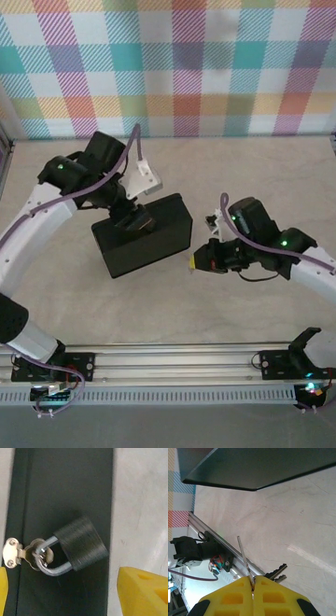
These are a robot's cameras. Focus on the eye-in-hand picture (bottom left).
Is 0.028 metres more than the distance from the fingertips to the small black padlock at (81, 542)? no
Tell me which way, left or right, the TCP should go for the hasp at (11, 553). left
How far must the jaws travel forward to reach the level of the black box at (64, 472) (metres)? approx. 0.089 metres
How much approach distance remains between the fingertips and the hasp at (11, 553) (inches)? approx. 2.0 inches
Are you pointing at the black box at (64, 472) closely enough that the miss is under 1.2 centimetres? no
